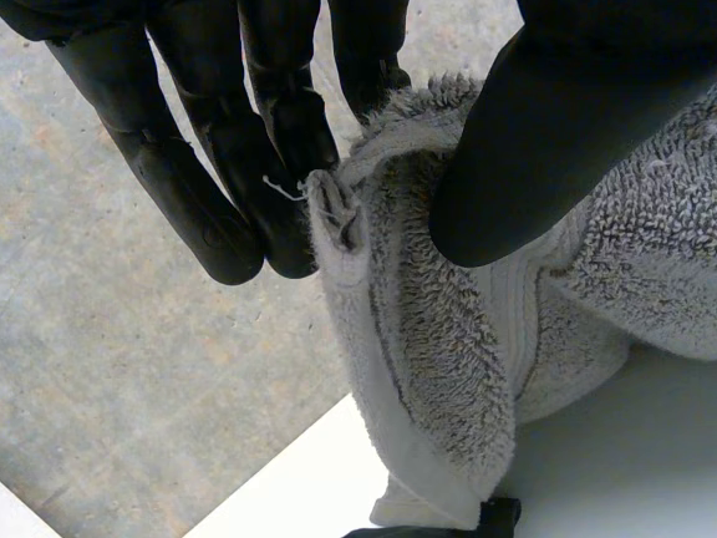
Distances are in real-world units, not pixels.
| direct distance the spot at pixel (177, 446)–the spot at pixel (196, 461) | 1.1 inches |
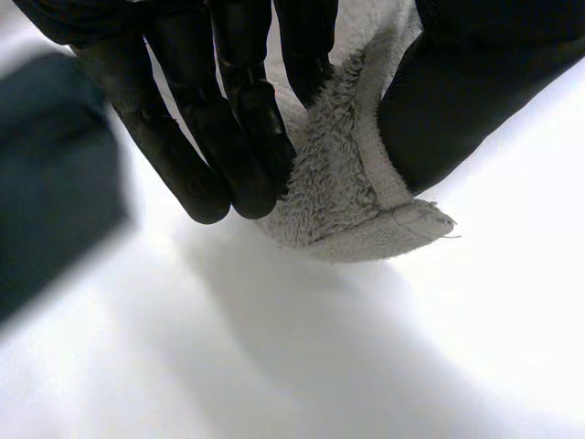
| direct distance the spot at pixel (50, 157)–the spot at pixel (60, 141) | 0.6 inches |
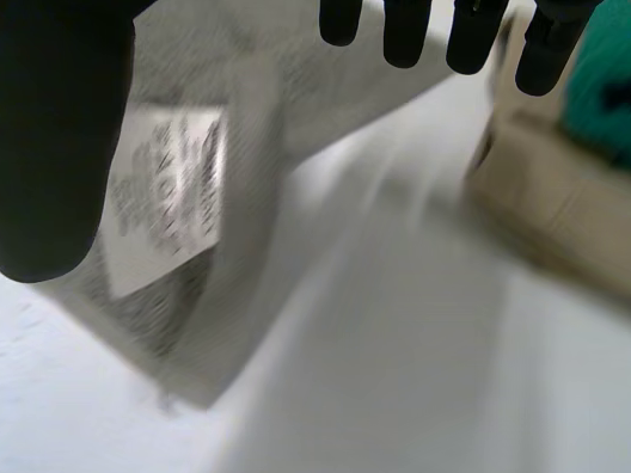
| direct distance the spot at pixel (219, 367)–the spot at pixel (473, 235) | 5.4 inches |
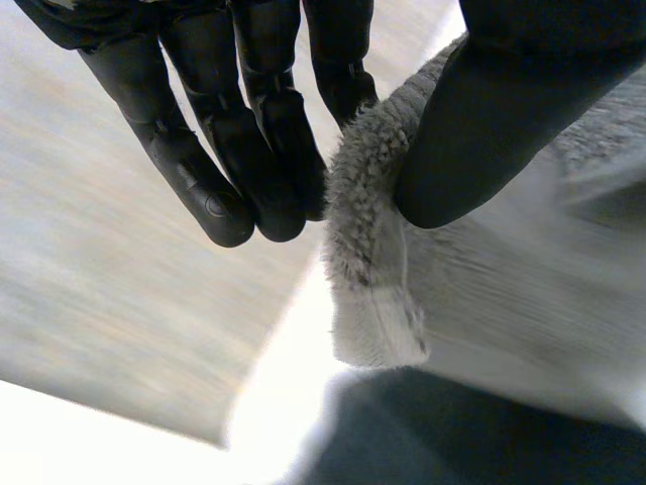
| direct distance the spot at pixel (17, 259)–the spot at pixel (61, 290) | 2.3 inches |
